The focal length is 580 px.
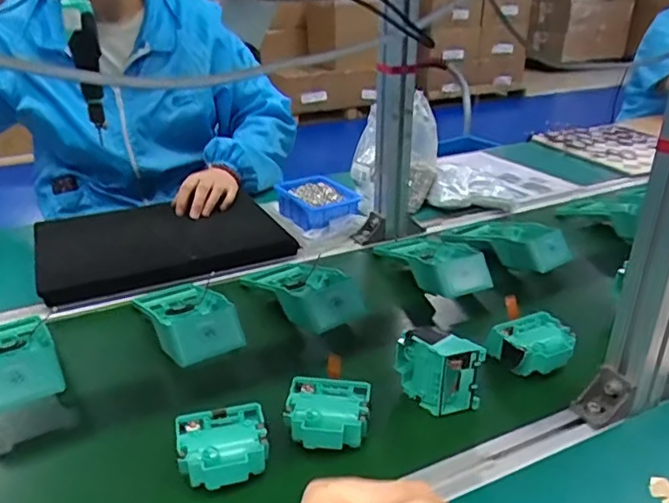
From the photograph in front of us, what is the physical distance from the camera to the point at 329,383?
21.42 inches

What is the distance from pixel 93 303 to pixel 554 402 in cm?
55.6

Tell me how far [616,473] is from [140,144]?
879mm

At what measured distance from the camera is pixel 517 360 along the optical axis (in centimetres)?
60.9

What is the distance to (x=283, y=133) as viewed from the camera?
1.142 m

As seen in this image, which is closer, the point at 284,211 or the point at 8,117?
the point at 284,211

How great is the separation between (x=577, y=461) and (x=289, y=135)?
0.822m

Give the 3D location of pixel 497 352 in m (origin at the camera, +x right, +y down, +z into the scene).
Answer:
(0.175, 0.108, 0.625)

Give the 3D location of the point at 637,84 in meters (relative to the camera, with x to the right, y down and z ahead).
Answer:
(0.845, -0.465, 1.625)

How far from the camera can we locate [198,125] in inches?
43.12

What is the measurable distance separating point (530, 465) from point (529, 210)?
1.912 feet

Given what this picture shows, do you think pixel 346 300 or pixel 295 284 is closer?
pixel 346 300

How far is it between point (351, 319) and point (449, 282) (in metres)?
0.148

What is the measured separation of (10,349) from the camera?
0.620 m

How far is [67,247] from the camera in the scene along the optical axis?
815 mm

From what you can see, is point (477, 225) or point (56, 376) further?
point (477, 225)

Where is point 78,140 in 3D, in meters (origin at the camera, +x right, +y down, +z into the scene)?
(-0.446, -0.194, 1.016)

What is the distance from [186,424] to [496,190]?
68.7cm

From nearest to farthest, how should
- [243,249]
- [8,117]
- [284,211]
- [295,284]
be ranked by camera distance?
[295,284] → [243,249] → [284,211] → [8,117]

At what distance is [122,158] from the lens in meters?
1.015

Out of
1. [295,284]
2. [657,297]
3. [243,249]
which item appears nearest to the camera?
[657,297]

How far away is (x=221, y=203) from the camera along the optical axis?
0.937 meters

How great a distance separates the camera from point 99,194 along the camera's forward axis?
42.30 inches
